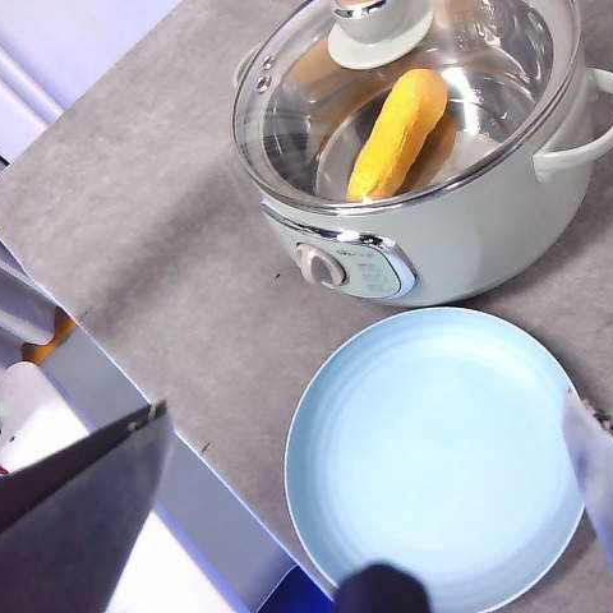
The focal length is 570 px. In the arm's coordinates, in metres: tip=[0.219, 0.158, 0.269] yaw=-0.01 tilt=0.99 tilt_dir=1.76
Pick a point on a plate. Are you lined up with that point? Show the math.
Plate: at (431, 454)
Going straight down, the gripper lands at: (492, 582)
Gap right in the picture ≈ -0.032 m
Gap up in the picture ≈ 0.080 m
Picture right, in the arm's axes = (cos(yaw), sin(yaw)) = (cos(-0.01), sin(-0.01)) = (1.000, -0.010)
Picture up, in the arm's axes = (-sin(yaw), cos(yaw)) = (0.010, 1.000)
Move = gap right × picture right + gap up × picture up = -0.032 × (1.000, -0.010) + 0.080 × (0.010, 1.000) = (-0.031, 0.080) m
Target = tip + move = (0.219, 0.158) + (-0.031, 0.080) = (0.188, 0.238) m
Distance to move = √((-0.031)² + 0.080²) = 0.086 m
Lined up (within 0.02 m)? 0.086 ≥ 0.02, so no
